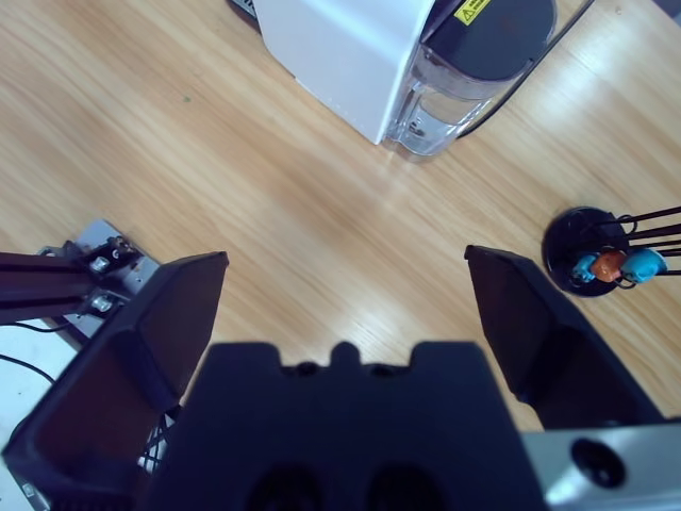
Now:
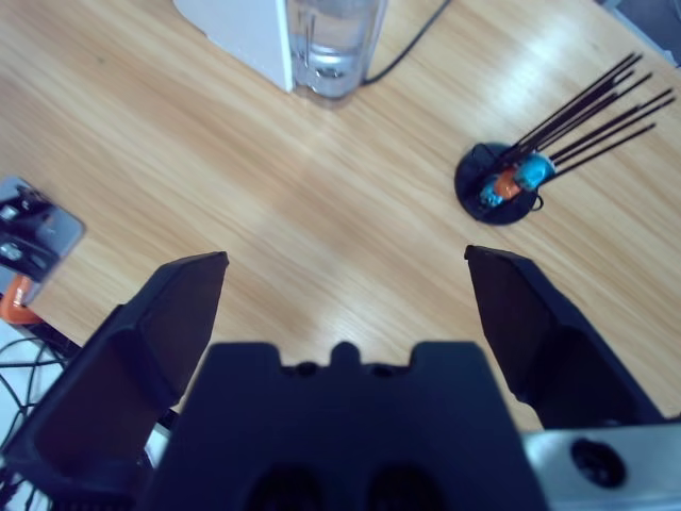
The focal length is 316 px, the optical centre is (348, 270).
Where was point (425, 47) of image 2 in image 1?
[522, 97]
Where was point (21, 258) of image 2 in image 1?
[110, 308]
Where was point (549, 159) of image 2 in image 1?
[662, 255]
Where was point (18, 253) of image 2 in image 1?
[108, 305]
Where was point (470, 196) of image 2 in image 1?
[560, 266]
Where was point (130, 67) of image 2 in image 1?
[217, 110]
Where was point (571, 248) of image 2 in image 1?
[656, 324]
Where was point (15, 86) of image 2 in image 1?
[97, 121]
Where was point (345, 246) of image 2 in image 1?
[422, 309]
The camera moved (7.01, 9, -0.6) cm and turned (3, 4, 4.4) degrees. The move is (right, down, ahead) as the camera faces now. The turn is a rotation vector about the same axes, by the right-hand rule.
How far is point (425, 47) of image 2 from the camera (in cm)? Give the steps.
Same point in image 1: (522, 97)
Lens distortion: small
Corrected for the turn = (522, 97) rotated by (-3, -4, -4.4) degrees = (478, 112)
Parallax in y = 112 - 47 = 65 px
Pixels from centre = 112 - 270 = -158 px
Depth = (focal length × move down - pixels from centre × move ahead) / parallax = (316 × 9 - (-158) × (-0.6)) / 65 = (2844 - 94.8) / 65 = 2749.2 / 65 = 42.3 cm
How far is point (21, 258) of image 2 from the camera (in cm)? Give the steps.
Same point in image 1: (110, 308)
Lens distortion: too large to triangulate
Depth ≈ 32.0 cm
